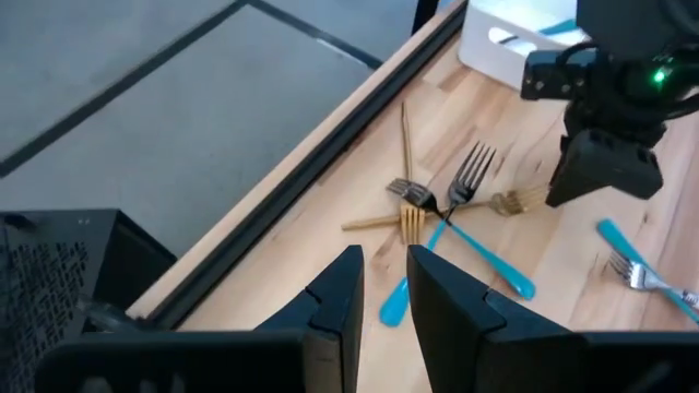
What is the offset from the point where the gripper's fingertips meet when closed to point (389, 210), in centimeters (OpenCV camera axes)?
(2.7, -0.9, 25.2)

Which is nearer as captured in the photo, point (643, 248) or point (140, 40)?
point (643, 248)

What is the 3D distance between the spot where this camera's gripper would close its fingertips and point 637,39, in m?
0.207

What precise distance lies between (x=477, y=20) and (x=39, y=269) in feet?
2.499

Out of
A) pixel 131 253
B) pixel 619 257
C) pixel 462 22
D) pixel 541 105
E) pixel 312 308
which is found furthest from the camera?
pixel 131 253

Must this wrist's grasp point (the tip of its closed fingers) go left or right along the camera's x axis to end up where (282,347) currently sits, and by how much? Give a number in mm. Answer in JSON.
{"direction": "left", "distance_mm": 17}

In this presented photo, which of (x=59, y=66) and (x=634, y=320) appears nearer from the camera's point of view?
(x=634, y=320)

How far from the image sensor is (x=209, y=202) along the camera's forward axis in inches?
50.23

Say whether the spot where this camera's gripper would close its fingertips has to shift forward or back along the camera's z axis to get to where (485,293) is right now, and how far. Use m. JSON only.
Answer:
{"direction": "back", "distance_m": 0.037}

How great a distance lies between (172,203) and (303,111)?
626mm

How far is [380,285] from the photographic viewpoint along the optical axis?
1.061 feet

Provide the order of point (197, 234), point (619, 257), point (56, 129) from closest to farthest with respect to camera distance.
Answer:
point (619, 257) → point (197, 234) → point (56, 129)

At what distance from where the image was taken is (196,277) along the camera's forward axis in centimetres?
30.5

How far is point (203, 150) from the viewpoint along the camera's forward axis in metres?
1.387

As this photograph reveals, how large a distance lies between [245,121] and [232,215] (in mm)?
1214

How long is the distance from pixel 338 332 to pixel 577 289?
34.9 centimetres

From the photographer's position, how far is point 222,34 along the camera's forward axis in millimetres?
1727

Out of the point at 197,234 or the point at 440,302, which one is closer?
the point at 440,302

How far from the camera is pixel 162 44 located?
5.513ft

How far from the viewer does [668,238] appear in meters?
0.357

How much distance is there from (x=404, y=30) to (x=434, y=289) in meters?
1.918

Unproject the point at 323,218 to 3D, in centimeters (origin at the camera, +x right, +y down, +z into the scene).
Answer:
(-2.9, 1.8, 35.3)

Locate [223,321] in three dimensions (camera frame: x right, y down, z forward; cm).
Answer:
(-11.1, 10.4, 30.3)

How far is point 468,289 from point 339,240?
272 mm

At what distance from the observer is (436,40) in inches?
18.50

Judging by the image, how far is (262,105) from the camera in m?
1.505

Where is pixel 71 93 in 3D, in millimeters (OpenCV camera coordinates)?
(-1218, -463, 1515)
